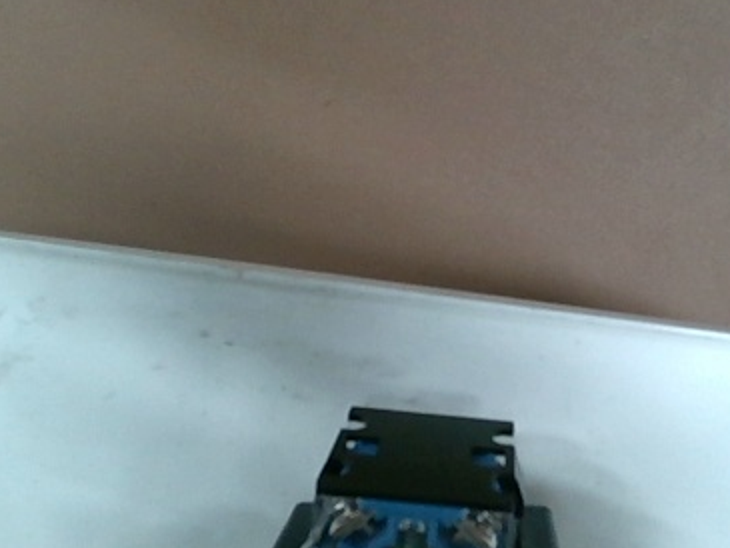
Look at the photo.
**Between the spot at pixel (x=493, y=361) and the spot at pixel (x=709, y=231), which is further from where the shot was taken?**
spot at pixel (x=709, y=231)

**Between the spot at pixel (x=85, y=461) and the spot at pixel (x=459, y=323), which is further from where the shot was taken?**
spot at pixel (x=85, y=461)

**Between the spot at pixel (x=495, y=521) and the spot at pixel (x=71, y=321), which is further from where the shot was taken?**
spot at pixel (x=71, y=321)

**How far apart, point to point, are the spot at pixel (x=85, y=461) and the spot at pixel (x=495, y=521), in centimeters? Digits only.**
9.1

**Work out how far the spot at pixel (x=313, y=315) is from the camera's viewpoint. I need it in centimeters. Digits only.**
15.0

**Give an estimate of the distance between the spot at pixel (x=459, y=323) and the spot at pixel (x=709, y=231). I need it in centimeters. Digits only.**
17.6

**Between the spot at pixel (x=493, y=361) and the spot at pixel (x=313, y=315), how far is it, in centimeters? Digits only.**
3.5

